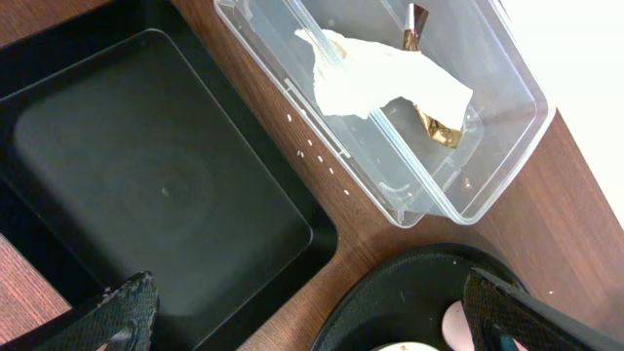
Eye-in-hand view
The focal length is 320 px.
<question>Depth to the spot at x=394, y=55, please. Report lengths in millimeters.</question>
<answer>333 millimeters</answer>
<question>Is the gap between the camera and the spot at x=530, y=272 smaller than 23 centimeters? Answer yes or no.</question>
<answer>no</answer>
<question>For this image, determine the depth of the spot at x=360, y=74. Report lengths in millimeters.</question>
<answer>321 millimeters</answer>
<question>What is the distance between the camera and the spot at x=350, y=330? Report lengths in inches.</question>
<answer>13.0 inches</answer>
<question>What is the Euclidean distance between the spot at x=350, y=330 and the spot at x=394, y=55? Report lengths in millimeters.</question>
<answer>292 millimeters</answer>
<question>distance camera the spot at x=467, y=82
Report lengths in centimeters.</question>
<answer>38.6 centimeters</answer>
